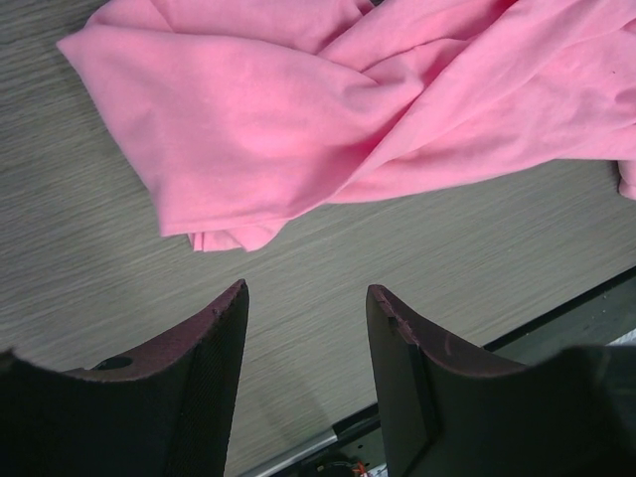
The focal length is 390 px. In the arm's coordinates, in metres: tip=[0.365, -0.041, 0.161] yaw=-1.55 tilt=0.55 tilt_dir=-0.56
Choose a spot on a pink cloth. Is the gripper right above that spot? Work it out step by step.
Pink cloth: at (254, 111)
Where the gripper would land: (252, 197)
Offset right in the picture: about 0.006 m
Offset up in the picture: about 0.052 m
Picture right, in the arm's axes = (cos(yaw), sin(yaw)) = (cos(-1.55), sin(-1.55)) = (0.021, -1.000)
Picture up, in the arm's axes = (-sin(yaw), cos(yaw)) = (1.000, 0.021)
Move = offset right * picture right + offset up * picture up = 0.006 * (0.021, -1.000) + 0.052 * (1.000, 0.021) = (0.052, -0.005) m
New position = tip + move = (0.365, -0.041) + (0.052, -0.005) = (0.417, -0.046) m
Distance to move = sqrt(0.052^2 + (-0.005)^2) = 0.052 m
Lined up (within 0.02 m)? 0.052 >= 0.02, so no
